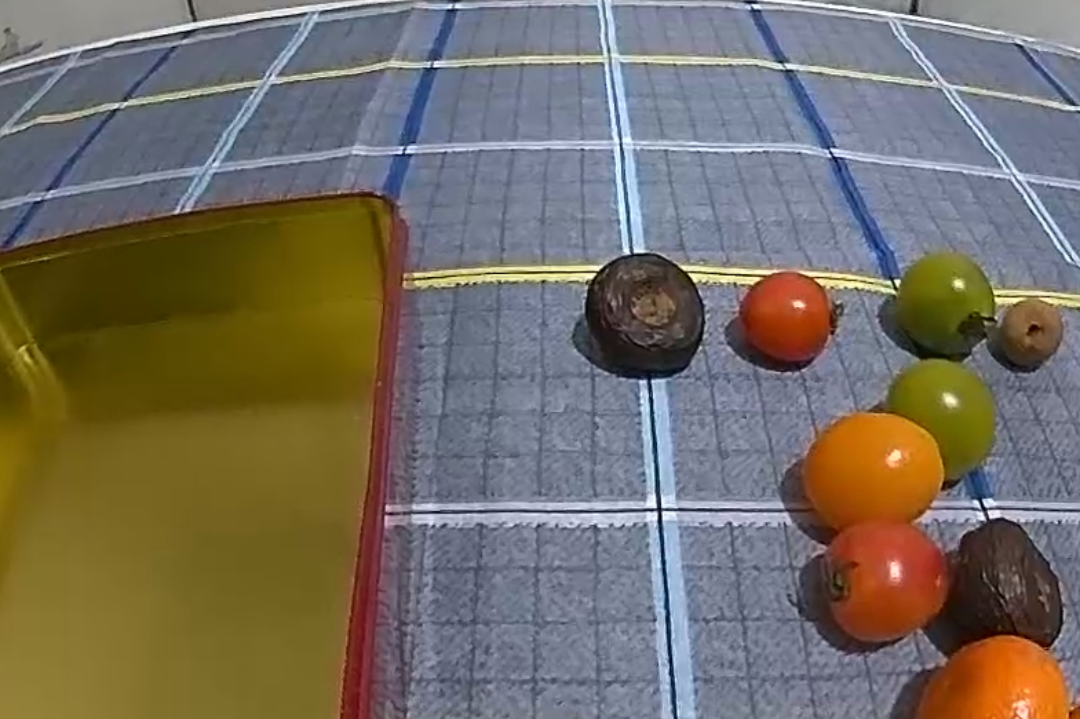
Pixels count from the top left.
Q: Before I do anything, I need to know how wide the dark wrinkled purple-brown fruit at (646, 313) is. Reply in plain English.
A: That'd be about 3.9 centimetres.
Q: Give me the depth of the dark wrinkled purple-brown fruit at (646, 313). Reply in plain English.
A: Looks like 26.5 centimetres.
